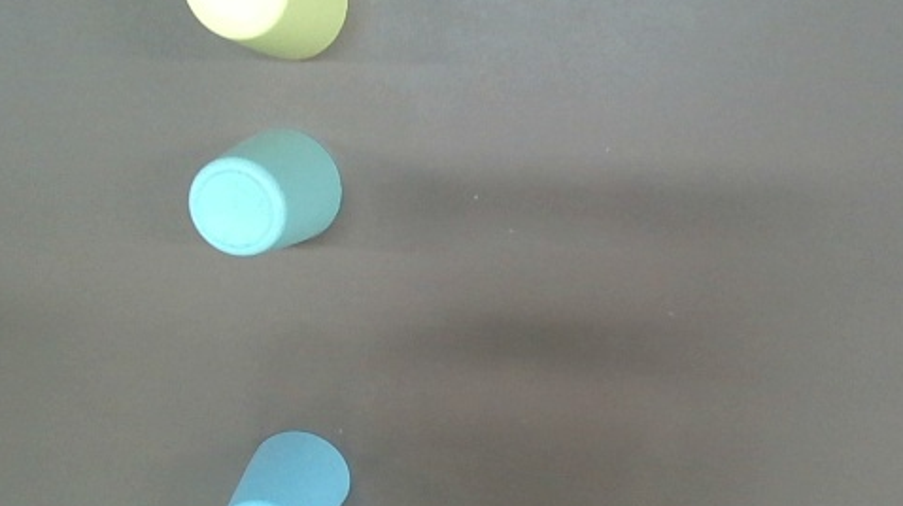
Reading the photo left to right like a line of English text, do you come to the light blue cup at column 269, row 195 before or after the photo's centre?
before
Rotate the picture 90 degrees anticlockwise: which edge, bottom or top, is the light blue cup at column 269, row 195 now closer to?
bottom
